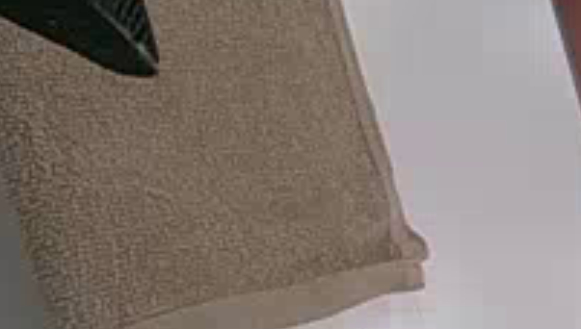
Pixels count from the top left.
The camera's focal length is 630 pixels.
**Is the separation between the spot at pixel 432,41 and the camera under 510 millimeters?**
Yes

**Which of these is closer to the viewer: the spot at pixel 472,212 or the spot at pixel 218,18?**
The spot at pixel 218,18 is in front.

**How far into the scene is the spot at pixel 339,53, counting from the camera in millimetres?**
The camera is 312 millimeters from the spot at pixel 339,53.

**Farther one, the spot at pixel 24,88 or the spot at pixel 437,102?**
The spot at pixel 437,102, by depth.

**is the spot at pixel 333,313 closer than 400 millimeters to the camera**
Yes

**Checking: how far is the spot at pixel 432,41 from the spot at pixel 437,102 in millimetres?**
Just about 39 millimeters.

